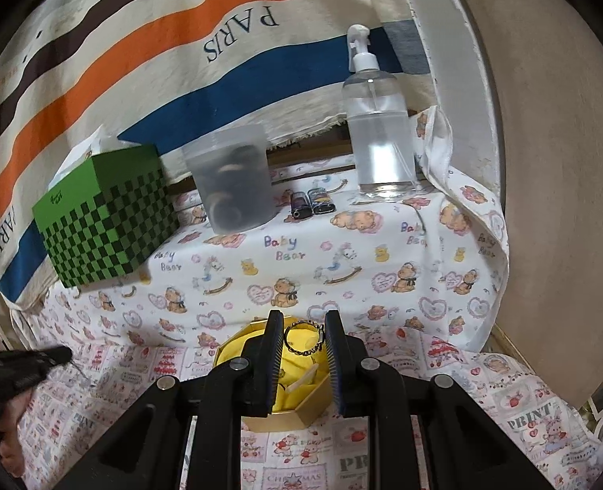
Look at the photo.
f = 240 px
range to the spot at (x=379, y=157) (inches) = 9.9
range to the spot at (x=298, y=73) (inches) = 9.1
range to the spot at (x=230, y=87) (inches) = 9.8
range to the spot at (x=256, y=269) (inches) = 9.4
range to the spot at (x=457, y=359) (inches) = 7.7
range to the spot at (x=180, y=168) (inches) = 11.6
